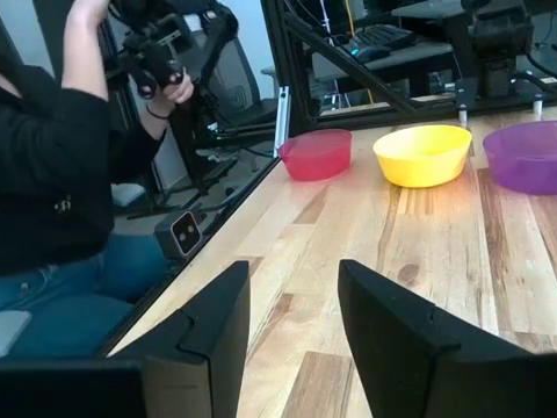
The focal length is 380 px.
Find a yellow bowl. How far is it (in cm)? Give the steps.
Pixel: (435, 163)
Endpoints: (377, 156), (467, 156)
Size in pixels = 467 - 377 = 90 px
Real size ~ 10.6 cm
Distance from the camera = focal length * real size / size in pixels = 380 * 10.6 / 90 = 44.8 cm
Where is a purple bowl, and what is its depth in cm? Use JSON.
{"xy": [554, 166], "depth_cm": 37.6}
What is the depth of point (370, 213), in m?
0.459
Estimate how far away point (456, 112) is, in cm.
67.7
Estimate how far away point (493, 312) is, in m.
0.284
